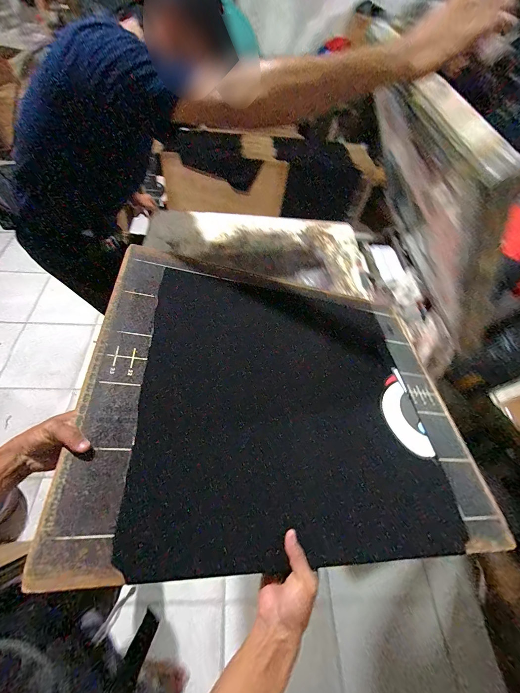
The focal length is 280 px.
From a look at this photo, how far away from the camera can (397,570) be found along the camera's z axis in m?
1.231

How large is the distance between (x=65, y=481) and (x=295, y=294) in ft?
1.951

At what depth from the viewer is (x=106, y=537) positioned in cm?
36.3

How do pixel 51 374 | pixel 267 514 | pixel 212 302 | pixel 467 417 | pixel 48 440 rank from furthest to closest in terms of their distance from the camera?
pixel 51 374
pixel 467 417
pixel 212 302
pixel 267 514
pixel 48 440

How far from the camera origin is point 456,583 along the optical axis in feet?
4.177

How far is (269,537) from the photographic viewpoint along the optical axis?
0.429 metres

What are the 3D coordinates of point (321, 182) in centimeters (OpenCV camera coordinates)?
(35.1, -95.9, 153.9)

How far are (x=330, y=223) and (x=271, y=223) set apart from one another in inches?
10.36

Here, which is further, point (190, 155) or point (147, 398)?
point (190, 155)

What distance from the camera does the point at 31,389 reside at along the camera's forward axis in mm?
1435

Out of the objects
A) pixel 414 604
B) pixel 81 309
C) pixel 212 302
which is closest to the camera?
pixel 212 302

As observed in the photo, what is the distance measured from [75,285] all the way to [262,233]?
77.3 cm

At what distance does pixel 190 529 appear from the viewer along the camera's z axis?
402 millimetres

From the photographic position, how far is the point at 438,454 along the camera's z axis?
25.52 inches

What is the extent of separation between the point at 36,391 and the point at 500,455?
2043 mm

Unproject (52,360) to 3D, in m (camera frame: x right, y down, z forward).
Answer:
(-1.200, 0.065, 1.531)

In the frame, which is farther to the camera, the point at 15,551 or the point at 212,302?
the point at 212,302

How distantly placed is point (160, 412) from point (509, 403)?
1183mm

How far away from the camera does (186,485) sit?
0.425 meters

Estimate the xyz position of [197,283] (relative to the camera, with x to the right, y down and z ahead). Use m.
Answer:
(-0.148, -0.154, 0.629)

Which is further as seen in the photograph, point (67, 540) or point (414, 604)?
point (414, 604)

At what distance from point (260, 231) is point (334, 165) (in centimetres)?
79.4

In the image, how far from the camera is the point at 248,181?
1.879 m
